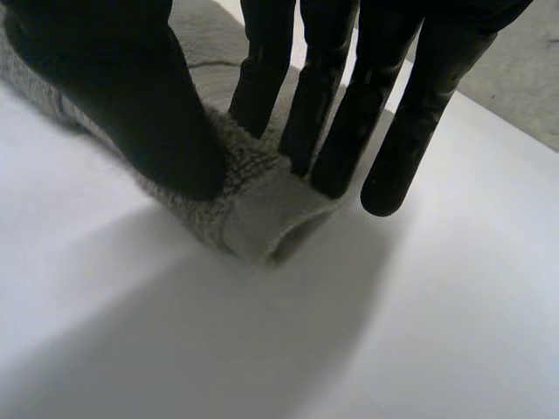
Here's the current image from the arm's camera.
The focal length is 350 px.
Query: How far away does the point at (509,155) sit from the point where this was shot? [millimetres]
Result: 383
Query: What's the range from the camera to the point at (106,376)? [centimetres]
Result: 12
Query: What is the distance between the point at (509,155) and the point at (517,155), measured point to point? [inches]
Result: 1
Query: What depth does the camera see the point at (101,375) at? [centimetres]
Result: 12
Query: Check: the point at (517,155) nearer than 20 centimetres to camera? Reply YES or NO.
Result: NO
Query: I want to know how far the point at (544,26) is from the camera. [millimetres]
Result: 449
